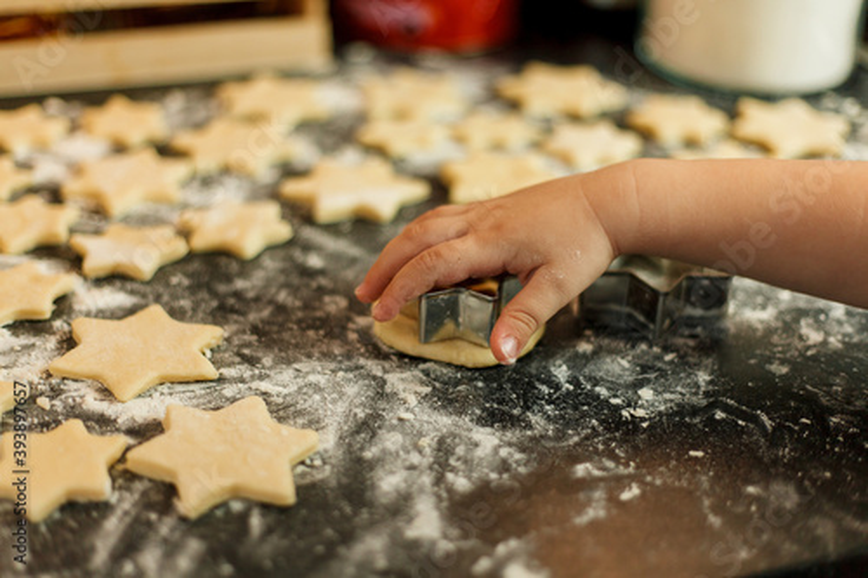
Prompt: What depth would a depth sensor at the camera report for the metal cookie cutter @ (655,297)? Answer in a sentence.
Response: It's 46.4 cm away.

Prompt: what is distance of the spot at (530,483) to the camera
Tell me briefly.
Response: Depth: 40.0 cm.

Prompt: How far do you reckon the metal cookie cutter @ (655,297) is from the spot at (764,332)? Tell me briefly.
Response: Roughly 4.8 cm in a straight line.

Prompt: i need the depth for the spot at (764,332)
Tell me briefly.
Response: 47.5 cm from the camera.

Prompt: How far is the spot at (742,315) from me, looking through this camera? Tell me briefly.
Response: Roughly 48.4 cm from the viewpoint.

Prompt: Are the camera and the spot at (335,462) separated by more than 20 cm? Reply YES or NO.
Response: YES.

